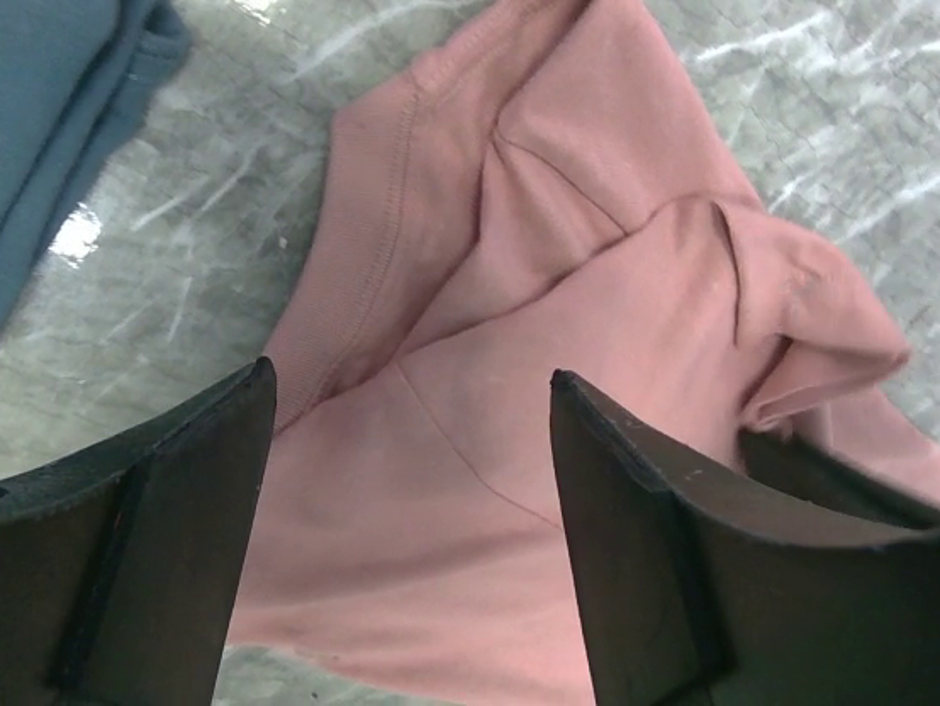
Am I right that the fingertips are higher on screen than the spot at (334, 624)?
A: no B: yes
B: yes
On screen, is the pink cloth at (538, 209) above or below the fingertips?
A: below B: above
B: above
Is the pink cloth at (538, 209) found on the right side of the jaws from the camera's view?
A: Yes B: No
A: Yes
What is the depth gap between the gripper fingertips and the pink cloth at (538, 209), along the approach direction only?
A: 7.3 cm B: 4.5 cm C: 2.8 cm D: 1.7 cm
A: 7.3 cm
